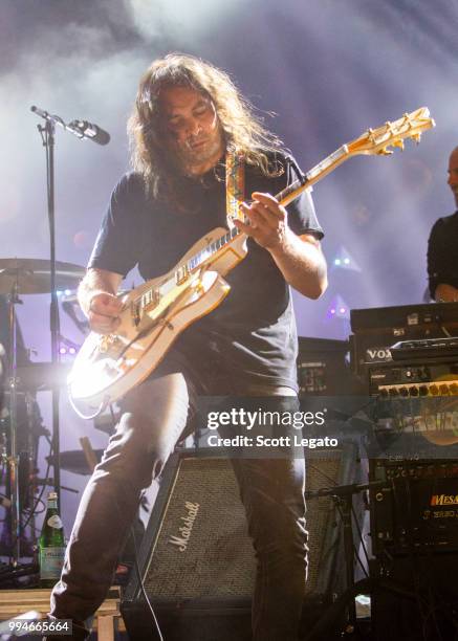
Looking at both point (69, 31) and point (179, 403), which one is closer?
point (179, 403)

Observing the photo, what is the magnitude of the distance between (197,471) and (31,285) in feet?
6.60

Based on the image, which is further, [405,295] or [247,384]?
[405,295]

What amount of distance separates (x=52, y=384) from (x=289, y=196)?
6.68 ft

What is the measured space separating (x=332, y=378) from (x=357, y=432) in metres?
1.09

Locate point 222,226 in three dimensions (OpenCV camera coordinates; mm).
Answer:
(-19, -276, 2133)

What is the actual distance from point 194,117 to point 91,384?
0.88 m

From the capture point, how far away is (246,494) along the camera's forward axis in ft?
6.16

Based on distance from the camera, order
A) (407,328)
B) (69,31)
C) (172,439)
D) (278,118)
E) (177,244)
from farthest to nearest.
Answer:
1. (278,118)
2. (69,31)
3. (407,328)
4. (177,244)
5. (172,439)

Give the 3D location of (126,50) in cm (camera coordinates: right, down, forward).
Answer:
(-77, -202, 542)

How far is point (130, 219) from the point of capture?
2213mm

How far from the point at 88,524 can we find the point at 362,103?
5583 millimetres

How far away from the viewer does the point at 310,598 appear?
2.45 metres

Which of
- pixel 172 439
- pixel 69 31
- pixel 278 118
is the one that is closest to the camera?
pixel 172 439

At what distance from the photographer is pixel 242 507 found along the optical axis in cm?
279

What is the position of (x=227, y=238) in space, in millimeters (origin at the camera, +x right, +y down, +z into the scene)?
(-3, -229, 2020)

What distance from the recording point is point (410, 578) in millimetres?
2455

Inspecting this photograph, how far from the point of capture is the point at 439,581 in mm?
2426

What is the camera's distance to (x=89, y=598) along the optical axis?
1.64m

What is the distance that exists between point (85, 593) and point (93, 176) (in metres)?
4.70

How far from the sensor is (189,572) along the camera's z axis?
8.64ft

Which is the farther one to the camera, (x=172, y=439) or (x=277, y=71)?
(x=277, y=71)

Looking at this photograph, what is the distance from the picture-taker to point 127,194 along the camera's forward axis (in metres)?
2.24
